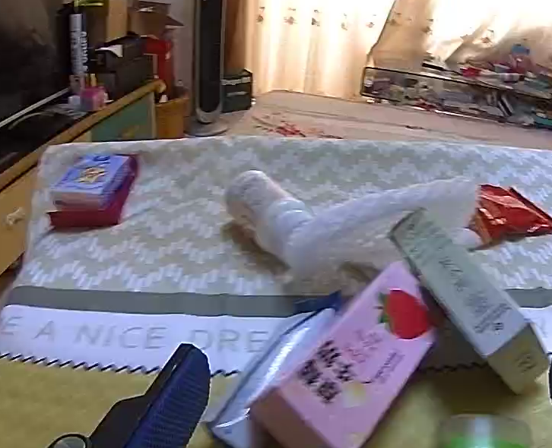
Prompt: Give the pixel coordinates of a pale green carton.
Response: (472, 304)

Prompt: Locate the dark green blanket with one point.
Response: I'd need a view that shows the dark green blanket, and this one doesn't.

